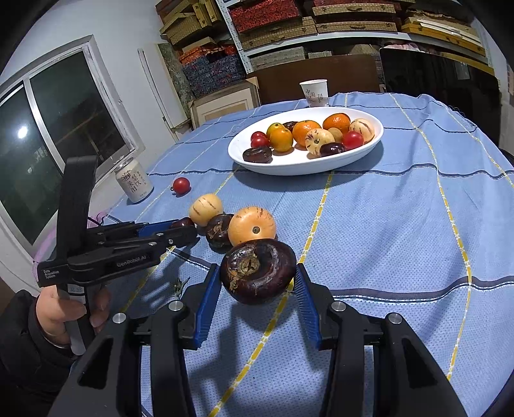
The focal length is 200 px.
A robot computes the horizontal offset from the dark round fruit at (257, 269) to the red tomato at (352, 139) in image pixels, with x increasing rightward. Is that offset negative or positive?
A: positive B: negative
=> A
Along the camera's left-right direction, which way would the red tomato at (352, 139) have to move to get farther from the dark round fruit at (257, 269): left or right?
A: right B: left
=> A
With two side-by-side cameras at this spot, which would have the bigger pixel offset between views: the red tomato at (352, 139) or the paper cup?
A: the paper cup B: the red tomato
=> B
